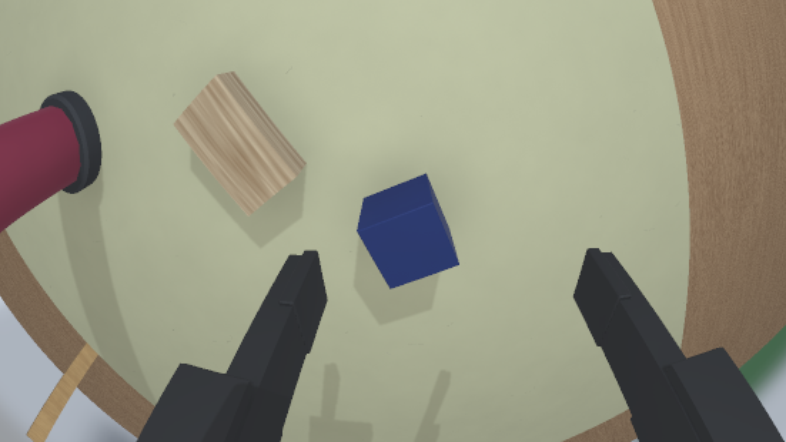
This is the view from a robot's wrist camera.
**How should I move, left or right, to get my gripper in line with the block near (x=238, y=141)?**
Left.

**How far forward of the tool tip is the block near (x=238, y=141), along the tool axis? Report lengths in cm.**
8.6 cm.

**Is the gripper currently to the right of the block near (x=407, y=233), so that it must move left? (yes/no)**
Yes.

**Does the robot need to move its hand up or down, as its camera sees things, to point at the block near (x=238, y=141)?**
Up.

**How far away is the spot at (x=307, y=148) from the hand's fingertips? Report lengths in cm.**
14.3 cm.

